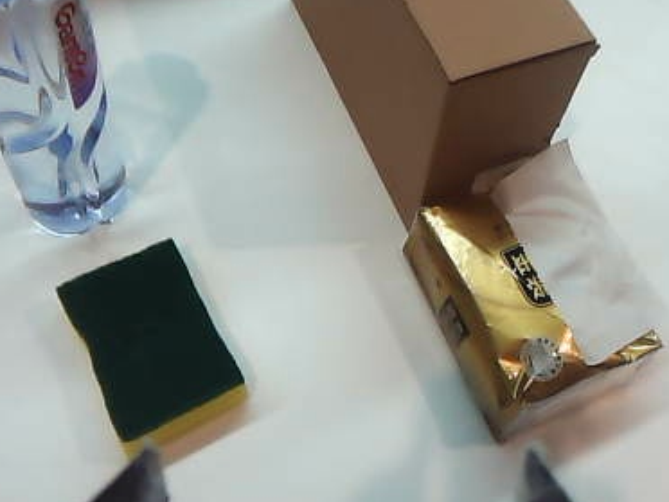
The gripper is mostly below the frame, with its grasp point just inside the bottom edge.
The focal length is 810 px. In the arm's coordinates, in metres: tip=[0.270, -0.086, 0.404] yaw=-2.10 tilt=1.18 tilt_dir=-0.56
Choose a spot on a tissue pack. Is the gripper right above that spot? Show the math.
Tissue pack: pixel (513, 340)
Where the gripper would land: below the picture
Gap right in the picture ~ 0.091 m
Gap up in the picture ~ 0.176 m
Picture right, in the arm's axes = (cos(yaw), sin(yaw)) = (cos(-2.10), sin(-2.10)) = (-0.505, -0.863)
Picture up, in the arm's axes = (-sin(yaw), cos(yaw)) = (0.863, -0.505)
Move = gap right * picture right + gap up * picture up = 0.091 * (-0.505, -0.863) + 0.176 * (0.863, -0.505) = (0.106, -0.167) m
Target = tip + move = (0.270, -0.086) + (0.106, -0.167) = (0.376, -0.253) m
Length of the move = sqrt(0.106**2 + (-0.167)**2) = 0.198 m
Lined up (within 0.02 m)? 0.198 >= 0.02, so no
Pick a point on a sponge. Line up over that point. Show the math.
Sponge: pixel (164, 367)
Where the gripper would land: below the picture
Gap right in the picture ~ -0.100 m
Gap up in the picture ~ 0.158 m
Picture right, in the arm's axes = (cos(yaw), sin(yaw)) = (cos(-2.10), sin(-2.10)) = (-0.505, -0.863)
Picture up, in the arm's axes = (-sin(yaw), cos(yaw)) = (0.863, -0.505)
Move = gap right * picture right + gap up * picture up = -0.100 * (-0.505, -0.863) + 0.158 * (0.863, -0.505) = (0.187, 0.007) m
Target = tip + move = (0.270, -0.086) + (0.187, 0.007) = (0.457, -0.079) m
Length of the move = sqrt(0.187**2 + 0.007**2) = 0.187 m
Already lined up (within 0.02 m)? 0.187 >= 0.02, so no
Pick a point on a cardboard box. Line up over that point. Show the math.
Cardboard box: pixel (448, 38)
Where the gripper would land: below the picture
Gap right in the picture ~ 0.038 m
Gap up in the picture ~ 0.280 m
Picture right, in the arm's axes = (cos(yaw), sin(yaw)) = (cos(-2.10), sin(-2.10)) = (-0.505, -0.863)
Picture up, in the arm's axes = (-sin(yaw), cos(yaw)) = (0.863, -0.505)
Move = gap right * picture right + gap up * picture up = 0.038 * (-0.505, -0.863) + 0.280 * (0.863, -0.505) = (0.222, -0.174) m
Target = tip + move = (0.270, -0.086) + (0.222, -0.174) = (0.492, -0.260) m
Length of the move = sqrt(0.222**2 + (-0.174)**2) = 0.282 m
Already lined up (within 0.02 m)? 0.282 >= 0.02, so no
